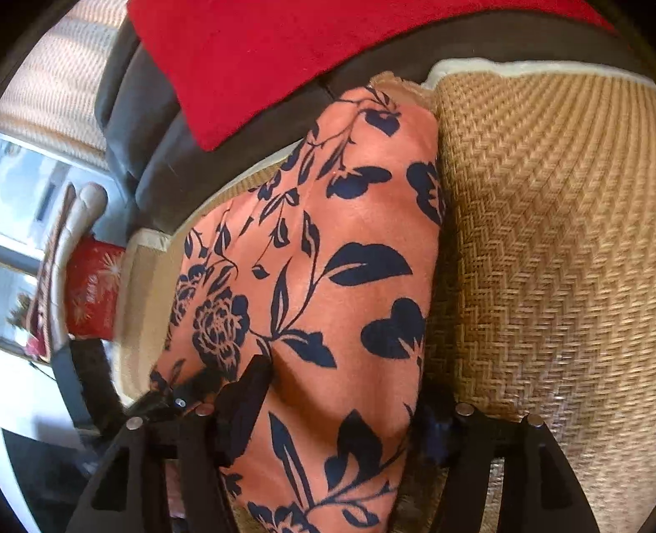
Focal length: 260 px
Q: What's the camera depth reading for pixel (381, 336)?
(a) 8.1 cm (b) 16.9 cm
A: a
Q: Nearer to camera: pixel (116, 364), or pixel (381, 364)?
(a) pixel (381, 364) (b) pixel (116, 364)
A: a
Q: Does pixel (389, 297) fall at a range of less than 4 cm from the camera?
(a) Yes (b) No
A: b
